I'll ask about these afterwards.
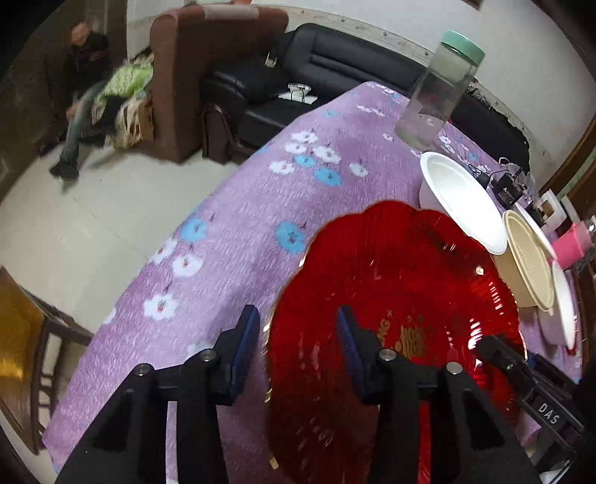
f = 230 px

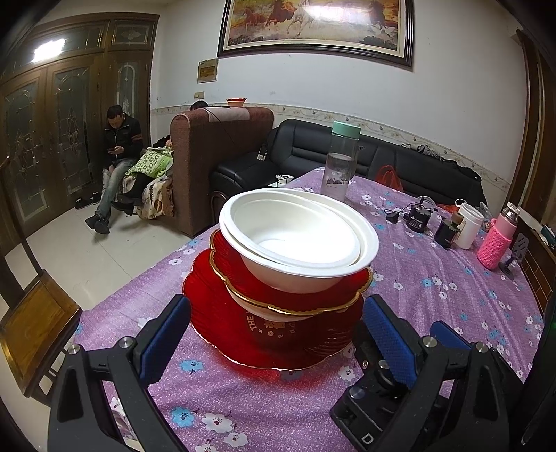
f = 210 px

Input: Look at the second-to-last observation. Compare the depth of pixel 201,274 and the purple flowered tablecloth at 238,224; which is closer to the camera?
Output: pixel 201,274
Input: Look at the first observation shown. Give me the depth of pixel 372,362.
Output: approx. 2.9 inches
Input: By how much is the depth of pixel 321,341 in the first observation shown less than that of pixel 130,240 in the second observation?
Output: 52.0 inches
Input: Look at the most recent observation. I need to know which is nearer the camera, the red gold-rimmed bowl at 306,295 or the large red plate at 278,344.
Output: the red gold-rimmed bowl
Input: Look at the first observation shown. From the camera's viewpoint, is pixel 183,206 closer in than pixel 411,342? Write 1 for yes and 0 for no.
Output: 0
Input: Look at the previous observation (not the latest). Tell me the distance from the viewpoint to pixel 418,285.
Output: approx. 5.8 inches
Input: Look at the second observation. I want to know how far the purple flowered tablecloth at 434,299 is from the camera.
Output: approx. 11.0 inches
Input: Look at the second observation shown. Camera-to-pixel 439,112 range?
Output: approx. 44.4 inches
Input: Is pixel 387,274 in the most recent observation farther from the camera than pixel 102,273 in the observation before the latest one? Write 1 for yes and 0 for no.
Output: 0
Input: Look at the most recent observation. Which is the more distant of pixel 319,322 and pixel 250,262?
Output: pixel 319,322
